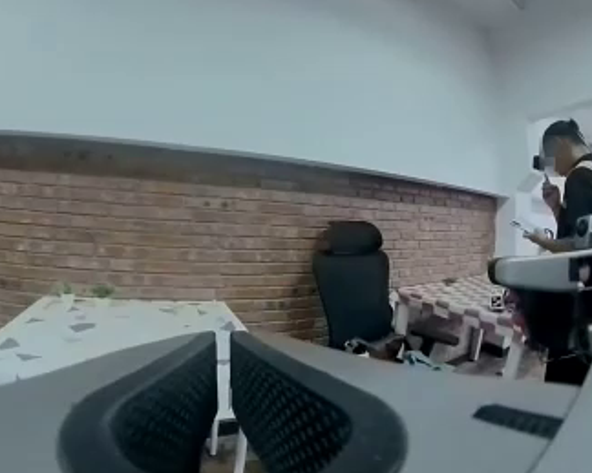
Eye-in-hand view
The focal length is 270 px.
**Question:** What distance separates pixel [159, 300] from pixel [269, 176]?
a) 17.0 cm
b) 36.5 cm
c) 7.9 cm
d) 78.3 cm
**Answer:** d

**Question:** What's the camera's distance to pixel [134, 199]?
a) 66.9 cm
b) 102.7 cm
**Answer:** b

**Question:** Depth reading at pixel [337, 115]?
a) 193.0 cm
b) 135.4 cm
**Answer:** b

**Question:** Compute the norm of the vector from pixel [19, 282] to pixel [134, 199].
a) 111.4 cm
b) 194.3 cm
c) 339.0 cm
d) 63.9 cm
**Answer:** d

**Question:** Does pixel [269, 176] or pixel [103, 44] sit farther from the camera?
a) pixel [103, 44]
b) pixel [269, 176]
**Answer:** b

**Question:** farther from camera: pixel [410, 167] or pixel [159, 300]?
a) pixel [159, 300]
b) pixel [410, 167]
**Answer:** b

